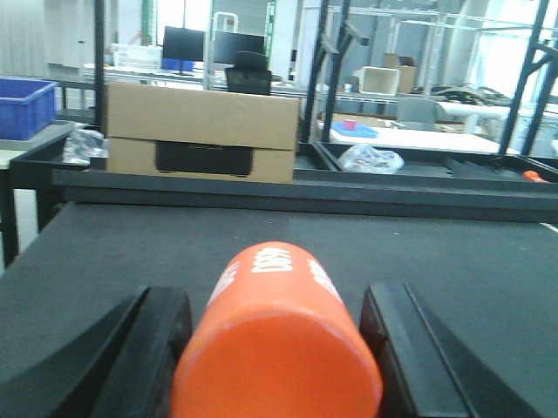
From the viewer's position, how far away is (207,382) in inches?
3.46

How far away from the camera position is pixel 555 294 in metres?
0.845

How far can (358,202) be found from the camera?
43.61 inches

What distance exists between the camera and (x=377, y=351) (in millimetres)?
90

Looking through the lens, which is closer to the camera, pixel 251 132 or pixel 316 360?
pixel 316 360

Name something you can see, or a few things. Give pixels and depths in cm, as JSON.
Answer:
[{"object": "orange cylinder", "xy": [275, 365], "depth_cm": 8.9}, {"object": "cardboard box", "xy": [201, 131], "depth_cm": 101.6}, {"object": "blue crate", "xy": [27, 104], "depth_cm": 145.8}]

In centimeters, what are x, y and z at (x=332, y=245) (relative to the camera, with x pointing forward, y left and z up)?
(95.0, -14.0, -12.2)

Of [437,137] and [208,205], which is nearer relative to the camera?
[208,205]

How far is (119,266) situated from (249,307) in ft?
2.466

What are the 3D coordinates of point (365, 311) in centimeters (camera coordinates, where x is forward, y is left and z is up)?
(10.2, -2.3, -2.9)

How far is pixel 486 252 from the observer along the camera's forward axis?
3.268 ft

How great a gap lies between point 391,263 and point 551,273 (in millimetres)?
350

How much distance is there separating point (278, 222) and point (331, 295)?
0.935 meters

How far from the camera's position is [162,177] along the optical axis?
101.4 centimetres

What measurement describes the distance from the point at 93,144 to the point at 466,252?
1.145m

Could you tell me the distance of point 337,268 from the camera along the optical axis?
85.9 cm

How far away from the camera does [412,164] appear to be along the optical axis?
6.590 feet

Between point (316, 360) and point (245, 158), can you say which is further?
point (245, 158)
